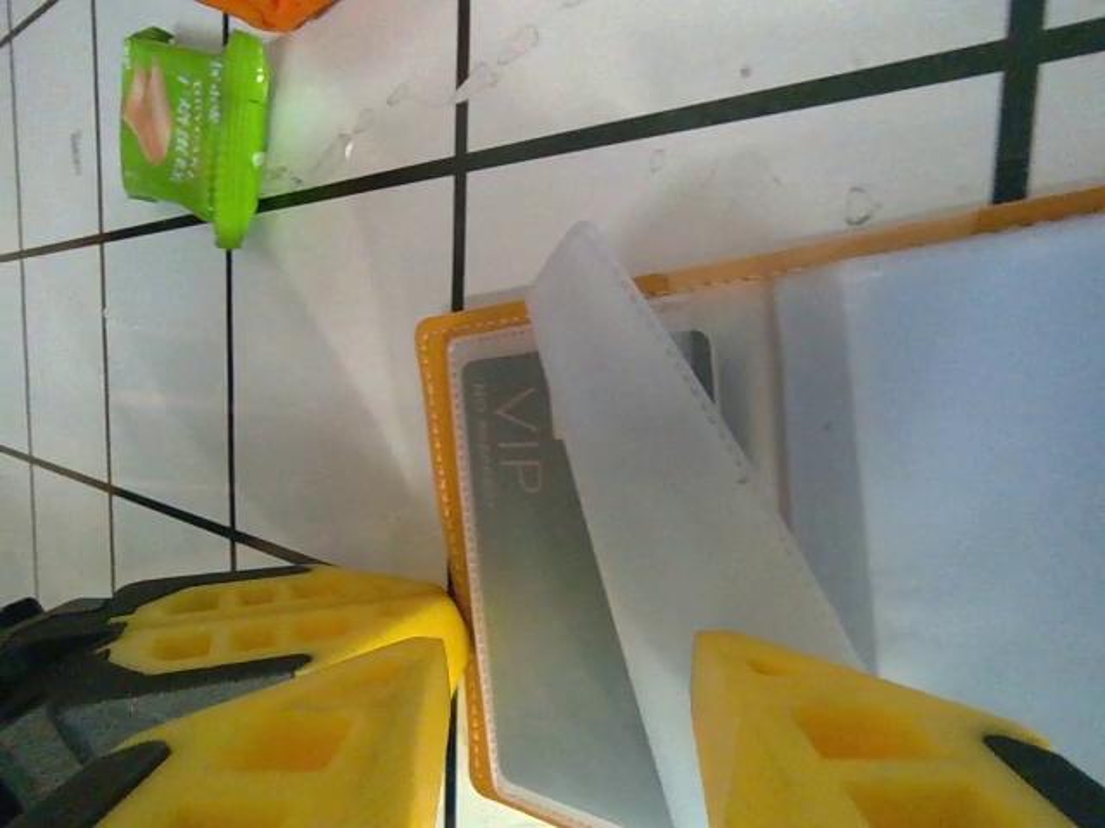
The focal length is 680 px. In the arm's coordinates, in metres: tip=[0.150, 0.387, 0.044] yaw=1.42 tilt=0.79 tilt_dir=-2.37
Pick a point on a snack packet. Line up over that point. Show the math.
Snack packet: at (194, 104)
Where the gripper would land: (645, 633)
Offset right in the image ≈ -0.134 m
Offset up in the image ≈ 0.121 m
Image right, in the arm's axes = (cos(yaw), sin(yaw)) = (cos(1.42), sin(1.42)) = (0.150, 0.989)
Image up, in the arm's axes = (-sin(yaw), cos(yaw)) = (-0.989, 0.150)
Move = offset right × image right + offset up × image up = -0.134 × (0.150, 0.989) + 0.121 × (-0.989, 0.150) = (-0.140, -0.114) m
Goal = tip + move = (0.150, 0.387) + (-0.140, -0.114) = (0.010, 0.273) m
Distance to move = √((-0.140)² + (-0.114)²) = 0.181 m
Lined up before moving (within 0.02 m)? 0.181 ≥ 0.02, so no
